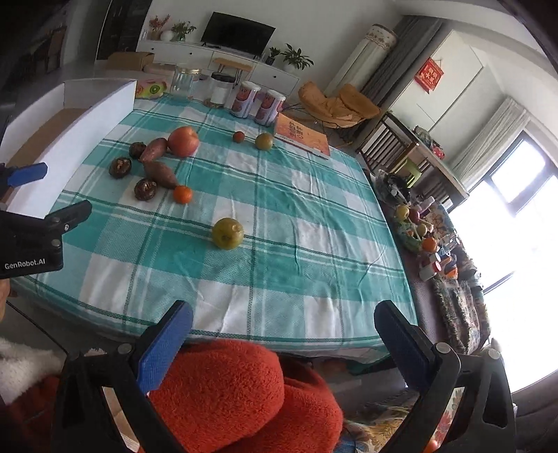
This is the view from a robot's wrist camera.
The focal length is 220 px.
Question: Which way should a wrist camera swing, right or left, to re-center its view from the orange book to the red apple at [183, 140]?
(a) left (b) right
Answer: a

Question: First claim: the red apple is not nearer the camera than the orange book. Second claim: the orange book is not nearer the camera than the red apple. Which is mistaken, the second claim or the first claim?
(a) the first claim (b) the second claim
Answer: a

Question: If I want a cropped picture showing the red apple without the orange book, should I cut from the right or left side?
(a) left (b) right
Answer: b

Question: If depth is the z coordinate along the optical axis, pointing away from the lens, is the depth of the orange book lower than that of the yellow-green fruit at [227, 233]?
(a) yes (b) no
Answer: b

